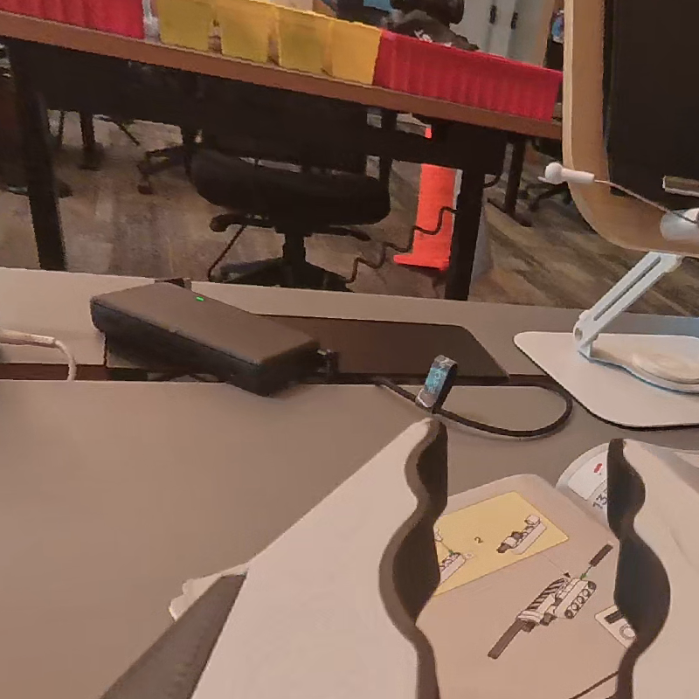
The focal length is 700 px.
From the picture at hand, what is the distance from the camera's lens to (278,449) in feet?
1.277

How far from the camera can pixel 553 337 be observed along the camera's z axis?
58.6cm

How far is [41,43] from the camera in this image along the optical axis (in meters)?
1.529

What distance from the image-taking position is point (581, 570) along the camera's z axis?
268mm

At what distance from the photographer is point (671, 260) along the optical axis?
17.27 inches

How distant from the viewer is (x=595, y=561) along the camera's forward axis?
27.5 centimetres
